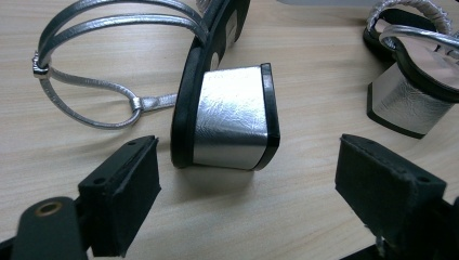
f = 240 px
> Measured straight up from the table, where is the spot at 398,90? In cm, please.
2.8 centimeters
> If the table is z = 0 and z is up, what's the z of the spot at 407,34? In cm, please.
5.6 centimeters
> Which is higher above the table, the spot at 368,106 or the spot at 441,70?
the spot at 441,70
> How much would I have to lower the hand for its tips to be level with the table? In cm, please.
4.5 centimeters
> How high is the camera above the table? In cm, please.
13.8 centimeters
